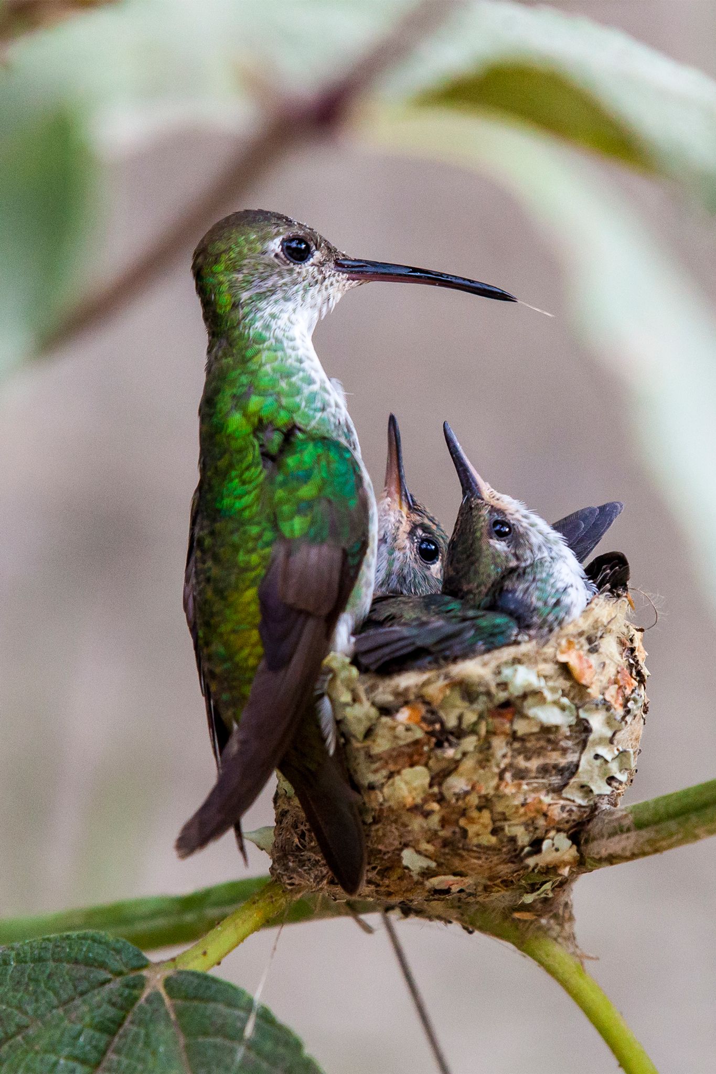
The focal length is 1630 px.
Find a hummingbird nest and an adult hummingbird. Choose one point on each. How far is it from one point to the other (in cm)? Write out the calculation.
Hummingbird nest: pixel (481, 767), depth ≈ 17.9 cm
Adult hummingbird: pixel (279, 522), depth ≈ 17.6 cm
Gap across the image ≈ 3.5 cm
Depth gap = 17.9 - 17.6 = 0.3 cm
Distance = √(gap across the image² + depth gap²) = √(3.5² + 0.3²) = 3.5 cm
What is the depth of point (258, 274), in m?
0.191
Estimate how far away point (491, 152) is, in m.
0.208
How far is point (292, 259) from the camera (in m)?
0.193
